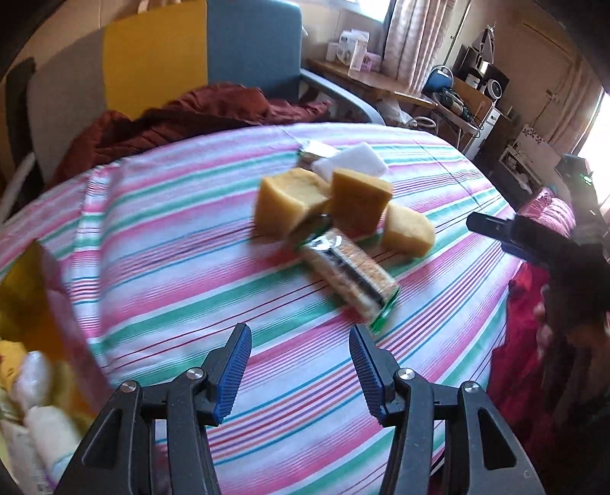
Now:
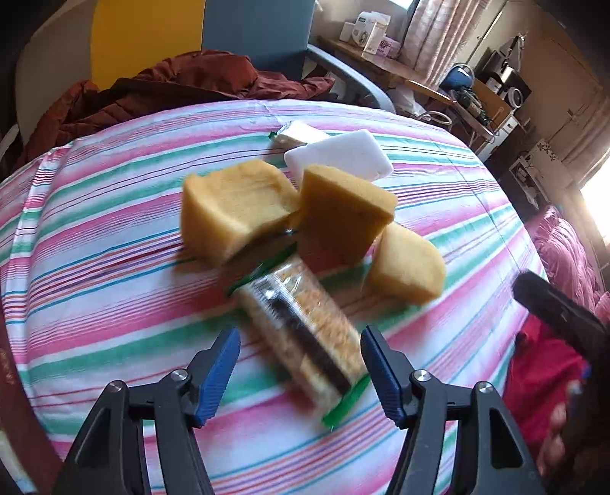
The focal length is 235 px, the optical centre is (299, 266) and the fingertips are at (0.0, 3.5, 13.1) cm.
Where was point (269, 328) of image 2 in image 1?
[326, 267]
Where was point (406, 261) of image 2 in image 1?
[406, 223]
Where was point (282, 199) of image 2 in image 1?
[321, 191]
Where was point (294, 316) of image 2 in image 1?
[341, 258]
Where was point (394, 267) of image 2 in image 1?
[398, 226]
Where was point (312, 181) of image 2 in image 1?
[339, 178]
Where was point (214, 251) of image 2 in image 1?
[282, 226]
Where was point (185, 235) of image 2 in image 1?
[258, 218]
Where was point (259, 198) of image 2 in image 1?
[307, 190]
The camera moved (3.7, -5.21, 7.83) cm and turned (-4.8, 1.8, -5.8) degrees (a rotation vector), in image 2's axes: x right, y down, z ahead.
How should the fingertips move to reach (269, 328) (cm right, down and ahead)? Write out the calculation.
Match in image 1: (326, 267)
Lens distortion: small
Corrected for the turn = (326, 267) rotated by (4.8, -1.8, 5.8) degrees = (319, 250)
Shift in y = 250 - 328 = -78 px
Pixels from centre = 250 - 266 = -16 px
Depth = (focal length * move down - pixels from centre * move ahead) / shift = (235 * (-5.21) - (-16) * 7.83) / (-78) = (-1224.35 - (-125.28)) / (-78) = -1099.07 / (-78) = 14.1 cm
Right of the camera = (x - centre x) * depth / focal length = (269 - 299) * 14.1 / 235 = -1.8 cm
Down from the camera = (y - centre y) * depth / focal length = (328 - 266) * 14.1 / 235 = 3.7 cm
From the fingertips = (right, down, depth) - fingertips = (-1.8, 3.7, 14.1) - (0.0, 3.5, 13.1) = (-1.8, 0.2, 1.0) cm
Would closing now pinch that exact spot? maybe
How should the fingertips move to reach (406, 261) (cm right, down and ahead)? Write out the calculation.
Match in image 1: (406, 223)
Lens distortion: too large to triangulate
Depth ~ 16.5 cm
Right of the camera ~ 8.0 cm
Down from the camera ~ -0.3 cm
From the fingertips = (right, down, depth) - fingertips = (8.0, -0.3, 16.5) - (0.0, 3.5, 13.1) = (8.0, -3.8, 3.4) cm
Would closing now pinch that exact spot? no
